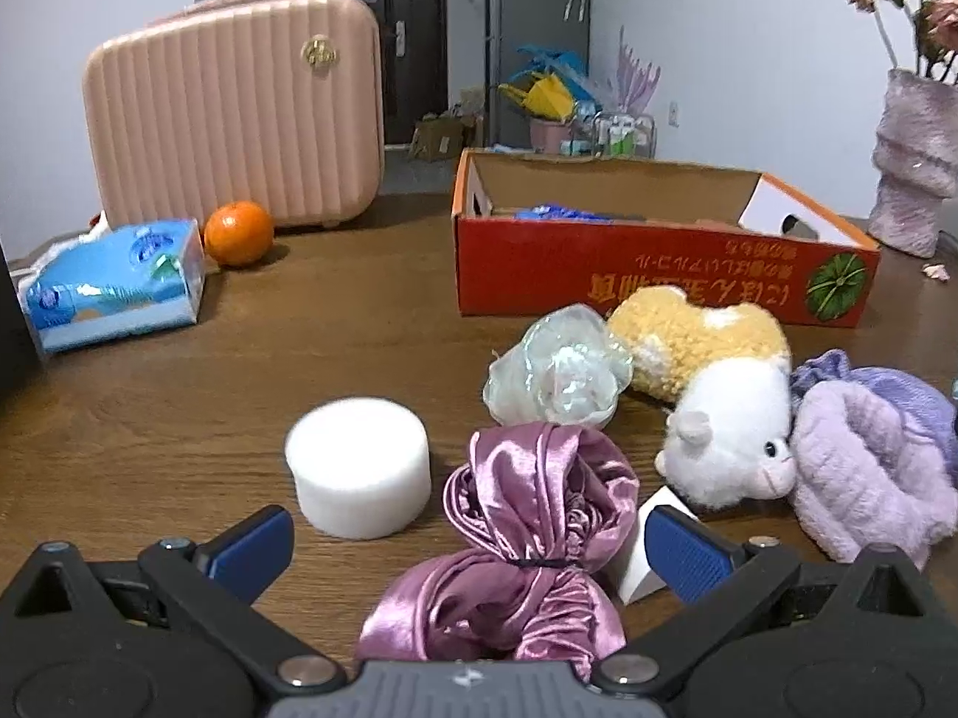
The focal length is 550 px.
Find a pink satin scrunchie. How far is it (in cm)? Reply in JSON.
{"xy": [533, 538], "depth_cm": 17.3}
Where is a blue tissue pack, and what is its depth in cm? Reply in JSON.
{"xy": [113, 284], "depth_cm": 33.5}
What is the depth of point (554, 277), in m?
0.357
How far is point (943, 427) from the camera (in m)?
0.207
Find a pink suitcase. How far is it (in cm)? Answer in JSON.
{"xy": [238, 118], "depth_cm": 44.7}
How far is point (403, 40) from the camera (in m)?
4.055
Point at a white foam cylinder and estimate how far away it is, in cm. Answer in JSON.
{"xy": [360, 464], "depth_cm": 21.3}
